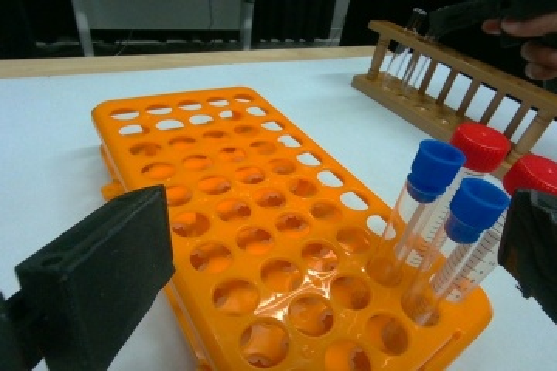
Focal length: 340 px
**Question:** Planning a pinch grasp: is the red cap @ (485, 144) narrower than the 10 millimetres finger gap?
**Answer:** nope

**Question:** How much does the blue cap @ (480, 203) measure along its longest side?
**Answer:** roughly 23 millimetres

